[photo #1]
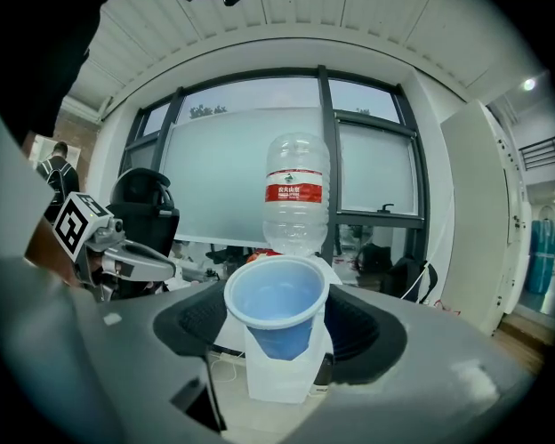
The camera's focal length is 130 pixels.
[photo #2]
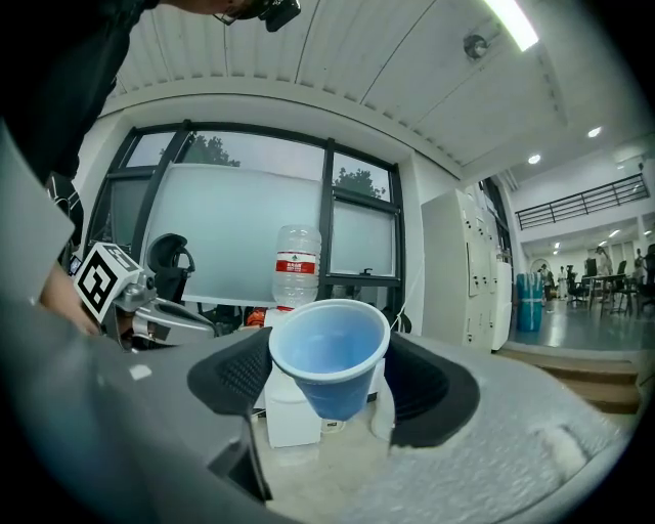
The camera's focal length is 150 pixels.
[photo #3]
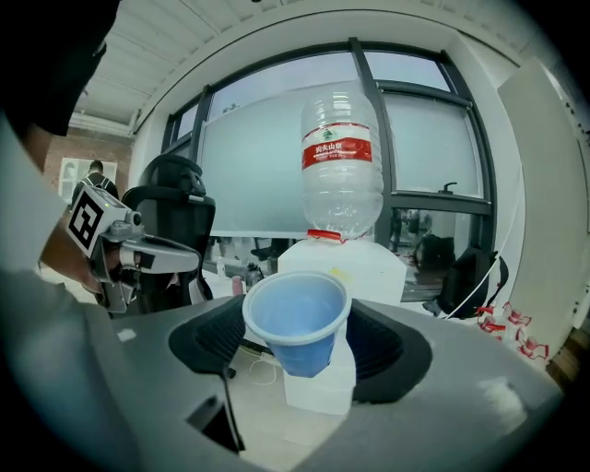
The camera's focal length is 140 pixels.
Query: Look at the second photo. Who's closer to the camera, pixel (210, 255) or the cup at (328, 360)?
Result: The cup at (328, 360)
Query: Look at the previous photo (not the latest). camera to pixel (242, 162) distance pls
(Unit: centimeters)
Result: 119.5 cm
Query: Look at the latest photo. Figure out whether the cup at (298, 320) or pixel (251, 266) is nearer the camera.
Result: The cup at (298, 320)
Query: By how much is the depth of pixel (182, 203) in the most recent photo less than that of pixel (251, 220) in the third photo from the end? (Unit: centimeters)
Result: 57.4 cm
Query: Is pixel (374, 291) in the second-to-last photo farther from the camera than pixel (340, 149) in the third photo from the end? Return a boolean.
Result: True
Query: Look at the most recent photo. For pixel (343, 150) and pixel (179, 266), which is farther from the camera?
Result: Pixel (343, 150)
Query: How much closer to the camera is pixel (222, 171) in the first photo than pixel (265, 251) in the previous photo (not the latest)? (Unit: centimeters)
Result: 19.0 cm
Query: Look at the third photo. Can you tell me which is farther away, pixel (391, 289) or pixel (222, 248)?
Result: Pixel (222, 248)
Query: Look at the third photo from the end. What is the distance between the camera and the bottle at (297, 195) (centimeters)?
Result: 37.8 cm
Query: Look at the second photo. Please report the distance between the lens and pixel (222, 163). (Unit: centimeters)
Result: 113.9 cm
